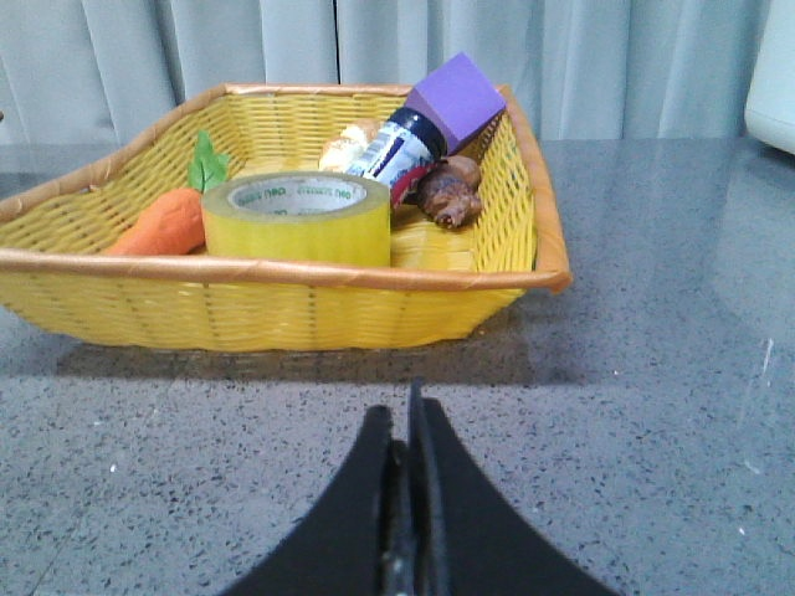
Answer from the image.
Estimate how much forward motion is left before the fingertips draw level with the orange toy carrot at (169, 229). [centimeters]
Roughly 26 centimeters ahead of the tips.
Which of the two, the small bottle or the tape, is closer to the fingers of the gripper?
the tape
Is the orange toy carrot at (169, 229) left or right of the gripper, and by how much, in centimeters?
14 centimeters left, more or less.
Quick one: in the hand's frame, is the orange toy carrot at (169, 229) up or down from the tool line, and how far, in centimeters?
It's 3 centimeters down.
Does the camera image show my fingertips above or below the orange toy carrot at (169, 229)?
In the camera image, the fingertips are below the orange toy carrot at (169, 229).
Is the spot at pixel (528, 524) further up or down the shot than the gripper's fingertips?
In the shot, the spot at pixel (528, 524) appears further down.
